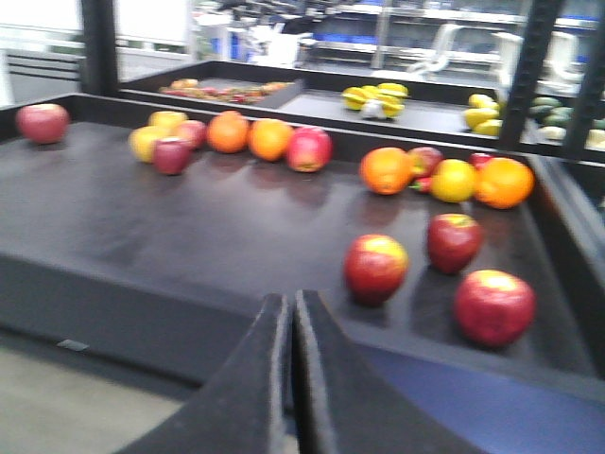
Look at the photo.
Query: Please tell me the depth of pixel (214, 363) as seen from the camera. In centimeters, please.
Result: ~48.4 centimeters
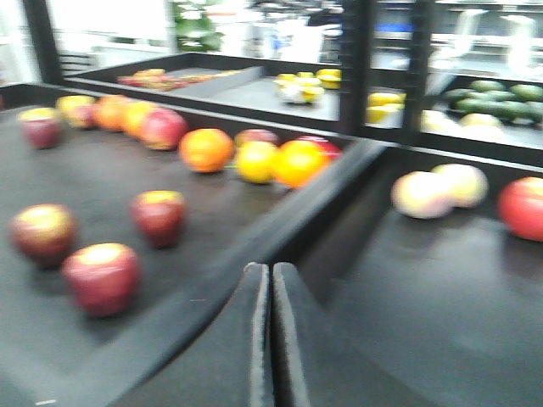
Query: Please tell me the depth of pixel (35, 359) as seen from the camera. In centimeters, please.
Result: ~43.2 centimeters
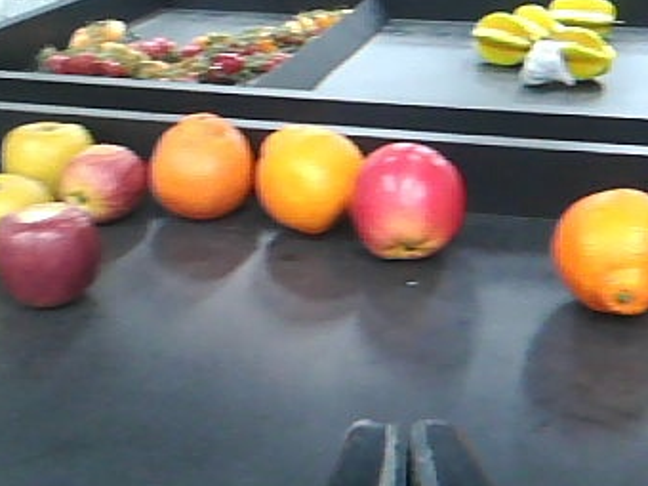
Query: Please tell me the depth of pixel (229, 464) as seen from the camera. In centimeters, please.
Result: ~56.1 centimeters
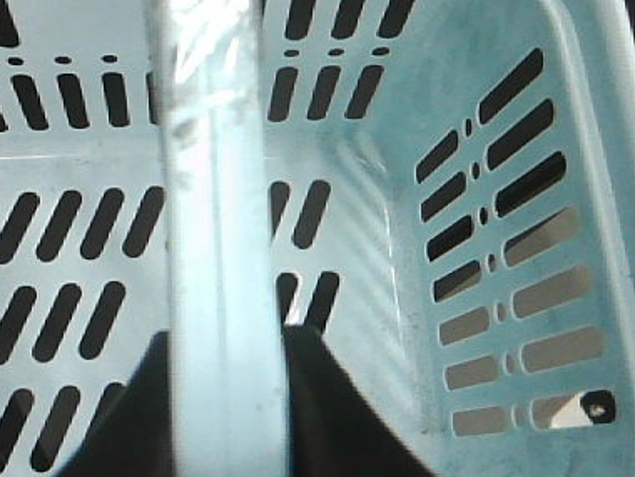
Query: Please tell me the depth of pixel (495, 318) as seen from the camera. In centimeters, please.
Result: ~29.1 centimeters
